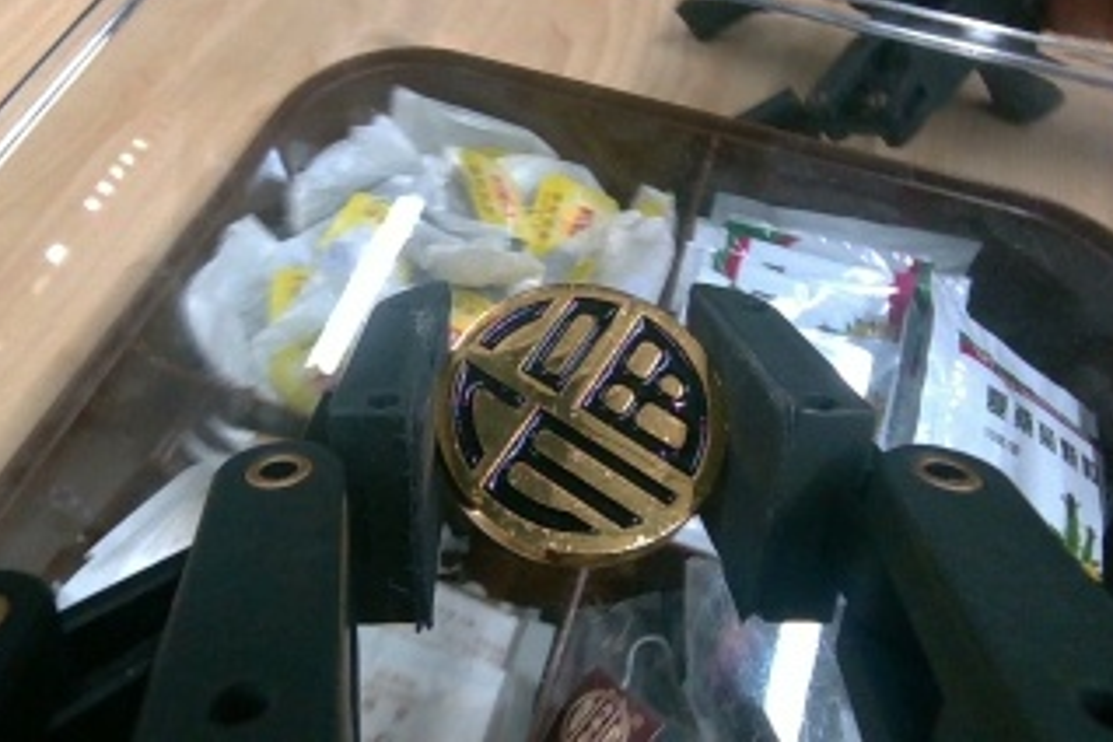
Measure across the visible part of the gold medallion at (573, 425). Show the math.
Physical size ≈ 3.4 cm
Edges: (445, 462), (714, 386)
Apparent size = √((714 - 445)² + (462 - 386)²) = 280 px
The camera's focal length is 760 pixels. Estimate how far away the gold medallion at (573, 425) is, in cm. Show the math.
Depth = focal length × physical size / apparent size = 760 × 3.4 / 280 = 9.2 cm
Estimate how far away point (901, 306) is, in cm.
21.7
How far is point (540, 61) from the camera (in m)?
0.336
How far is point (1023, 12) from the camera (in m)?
0.244
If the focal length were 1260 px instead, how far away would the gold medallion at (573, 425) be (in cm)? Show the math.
Depth = focal length × physical size / apparent size = 1260 × 3.4 / 280 = 15.3 cm
